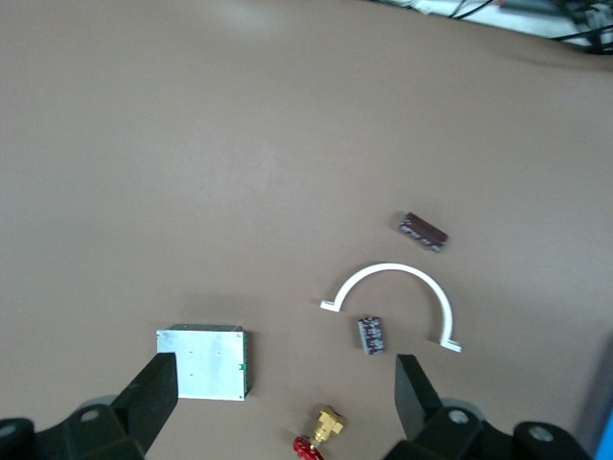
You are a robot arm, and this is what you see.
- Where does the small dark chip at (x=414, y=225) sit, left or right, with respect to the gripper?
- Right!
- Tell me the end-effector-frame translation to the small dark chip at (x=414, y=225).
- Right 15.3 cm, up 4.3 cm, forward 35.1 cm
